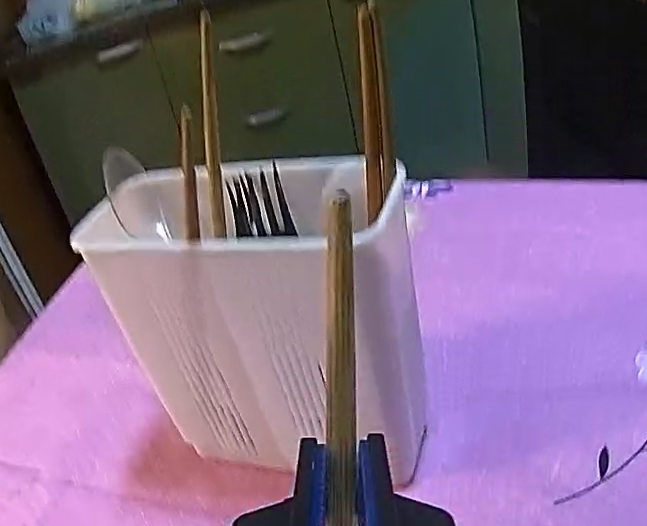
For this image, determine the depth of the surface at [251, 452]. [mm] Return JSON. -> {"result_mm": 321}
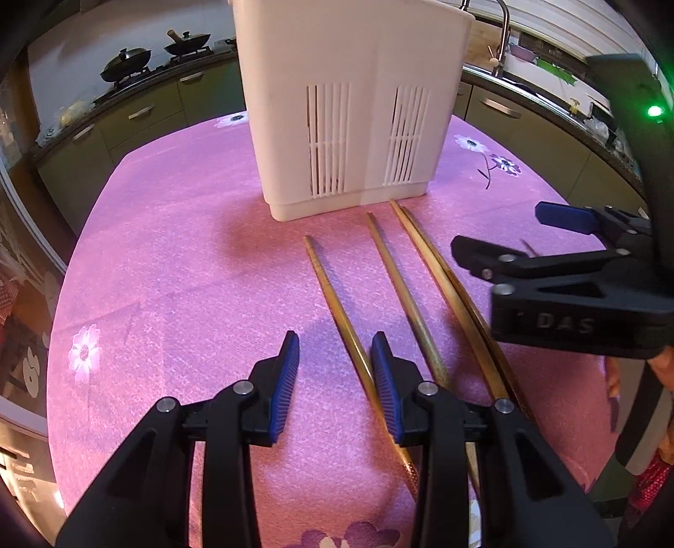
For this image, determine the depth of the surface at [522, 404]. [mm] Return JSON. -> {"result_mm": 103}
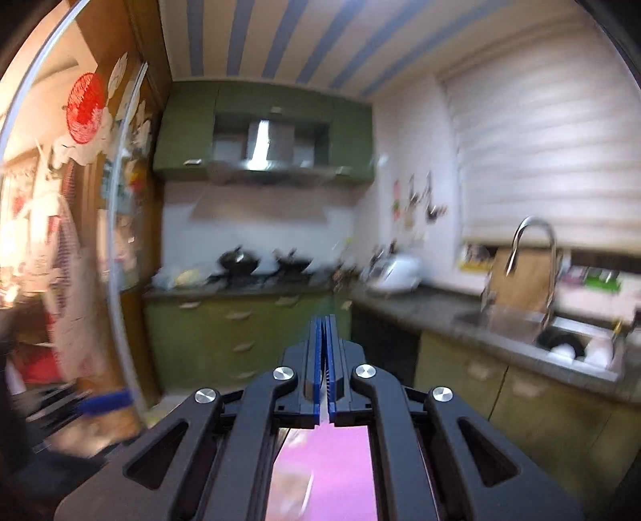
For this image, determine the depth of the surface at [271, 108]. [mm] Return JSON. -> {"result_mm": 1599}
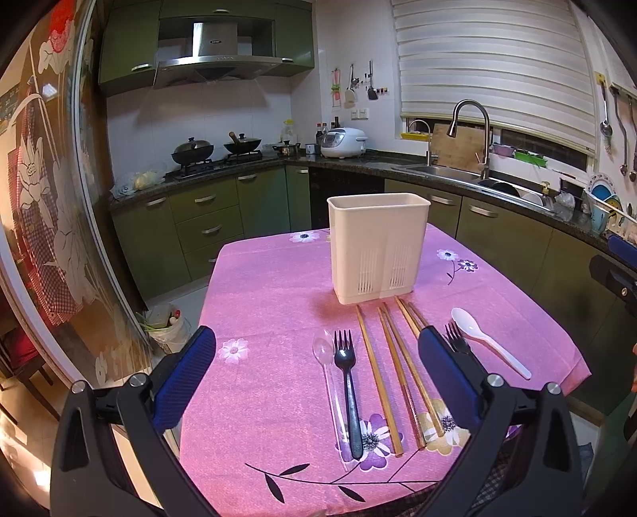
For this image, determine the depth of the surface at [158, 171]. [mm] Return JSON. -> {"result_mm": 1547}
